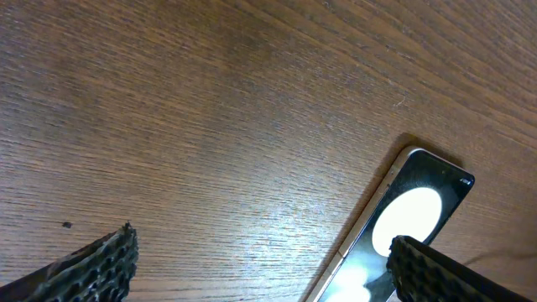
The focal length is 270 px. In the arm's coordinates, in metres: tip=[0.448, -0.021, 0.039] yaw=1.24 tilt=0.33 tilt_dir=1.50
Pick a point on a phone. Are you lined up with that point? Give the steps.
Phone: pixel (425, 185)
Spot straight below the gripper: (236, 182)
Offset right in the picture ≈ 0.124 m
Offset up in the picture ≈ -0.019 m
Picture right, in the arm's axes = (cos(yaw), sin(yaw)) = (cos(1.24), sin(1.24)) = (0.325, 0.946)
Picture up, in the arm's axes = (-sin(yaw), cos(yaw)) = (-0.946, 0.325)
Move = offset right × picture right + offset up × picture up = 0.124 × (0.325, 0.946) + (-0.019) × (-0.946, 0.325) = (0.058, 0.111) m
Target = tip + move = (0.448, -0.021) + (0.058, 0.111) = (0.506, 0.090) m
Length of the move = √(0.058² + 0.111²) = 0.125 m
Lined up (within 0.02 m)? 0.125 ≥ 0.02, so no
